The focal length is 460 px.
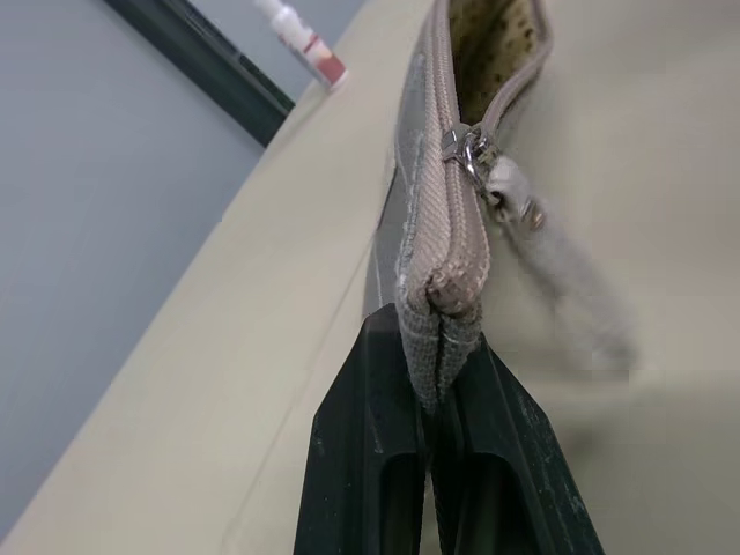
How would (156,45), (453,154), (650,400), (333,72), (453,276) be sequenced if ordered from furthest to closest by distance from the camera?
(156,45), (333,72), (650,400), (453,154), (453,276)

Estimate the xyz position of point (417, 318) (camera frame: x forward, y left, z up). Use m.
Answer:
(0.063, -0.007, -0.005)

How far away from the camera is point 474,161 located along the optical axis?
0.08 meters

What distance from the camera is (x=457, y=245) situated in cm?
6.3

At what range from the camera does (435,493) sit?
0.226 feet

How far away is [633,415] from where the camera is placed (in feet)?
0.37

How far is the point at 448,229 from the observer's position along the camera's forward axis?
66mm

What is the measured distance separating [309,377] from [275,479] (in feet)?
0.17

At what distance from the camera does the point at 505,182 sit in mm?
79

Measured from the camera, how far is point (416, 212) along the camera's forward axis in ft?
0.24

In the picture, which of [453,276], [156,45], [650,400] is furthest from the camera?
[156,45]

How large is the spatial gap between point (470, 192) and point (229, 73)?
3.210 ft

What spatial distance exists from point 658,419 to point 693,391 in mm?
10

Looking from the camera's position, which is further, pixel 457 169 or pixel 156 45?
pixel 156 45

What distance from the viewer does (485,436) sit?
0.06m

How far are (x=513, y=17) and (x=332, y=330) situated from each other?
166 mm

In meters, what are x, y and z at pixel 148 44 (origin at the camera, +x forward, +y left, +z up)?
(0.870, 0.424, 0.450)

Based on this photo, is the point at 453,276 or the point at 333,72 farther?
the point at 333,72

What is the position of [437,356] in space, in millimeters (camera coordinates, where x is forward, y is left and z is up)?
(66, -10, -11)

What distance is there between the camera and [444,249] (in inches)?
2.50

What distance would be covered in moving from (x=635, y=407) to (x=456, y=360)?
74 millimetres
